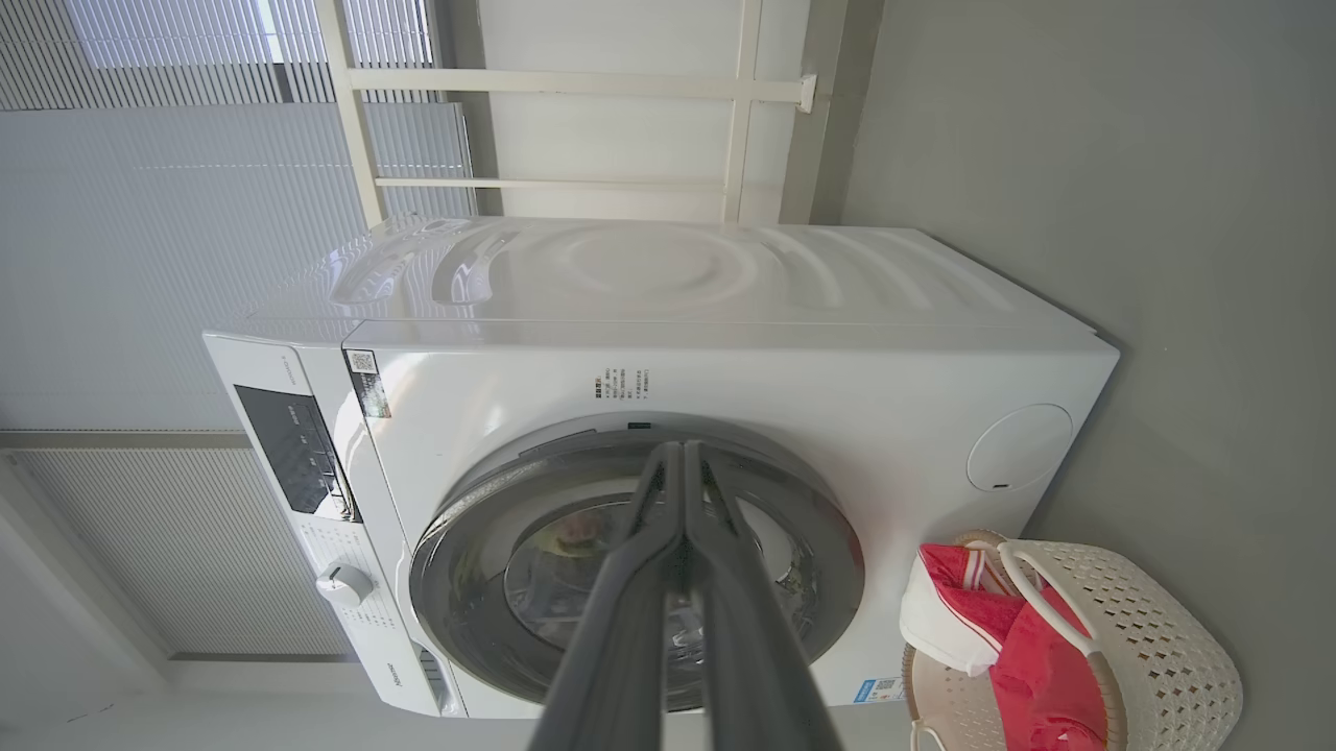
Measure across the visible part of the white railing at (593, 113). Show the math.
True span ≈ 77.0 cm
Endpoints: (339, 113), (749, 113)
Span in pixels = 749 - 339 = 410 px
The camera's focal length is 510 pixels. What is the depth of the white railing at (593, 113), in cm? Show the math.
Distance = focal length × true span / span in pixels = 510 × 77.0 / 410 = 95.8 cm
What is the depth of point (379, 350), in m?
0.39
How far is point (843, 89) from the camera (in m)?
0.92
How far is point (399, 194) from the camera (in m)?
1.08
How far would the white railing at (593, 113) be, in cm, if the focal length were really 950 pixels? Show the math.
Distance = focal length × true span / span in pixels = 950 × 77.0 / 410 = 178.4 cm
